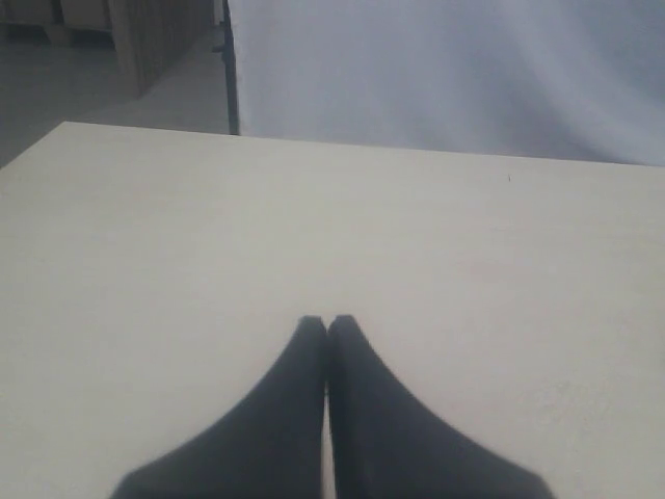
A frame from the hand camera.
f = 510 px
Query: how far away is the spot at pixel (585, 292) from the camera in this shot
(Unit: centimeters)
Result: 42.8 centimeters or so.
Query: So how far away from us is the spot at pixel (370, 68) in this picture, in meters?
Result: Looks like 0.872 meters.
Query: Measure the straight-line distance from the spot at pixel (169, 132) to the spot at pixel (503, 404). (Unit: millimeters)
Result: I'd say 507 millimeters.
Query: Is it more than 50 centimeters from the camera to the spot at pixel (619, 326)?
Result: nope
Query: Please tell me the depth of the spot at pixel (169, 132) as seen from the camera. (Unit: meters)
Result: 0.652 meters or so.
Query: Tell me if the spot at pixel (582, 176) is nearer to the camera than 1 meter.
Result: yep
